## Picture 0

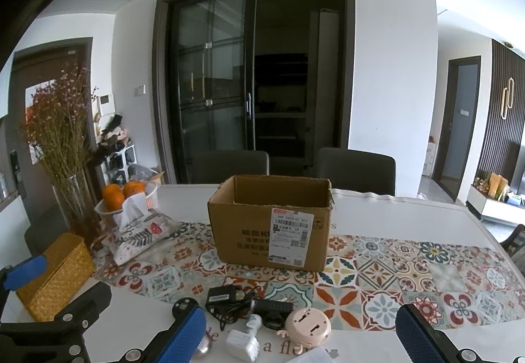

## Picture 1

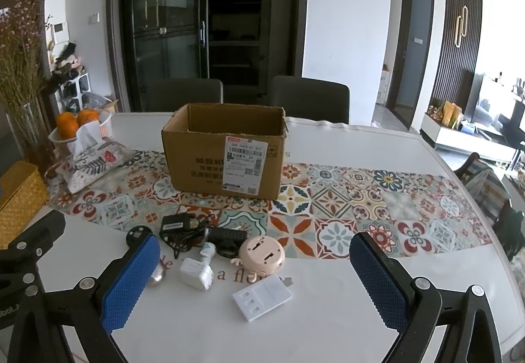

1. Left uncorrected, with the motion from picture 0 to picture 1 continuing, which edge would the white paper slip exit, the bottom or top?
Top.
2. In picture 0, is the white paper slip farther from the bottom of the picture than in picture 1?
No.
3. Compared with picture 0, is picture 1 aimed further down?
Yes.
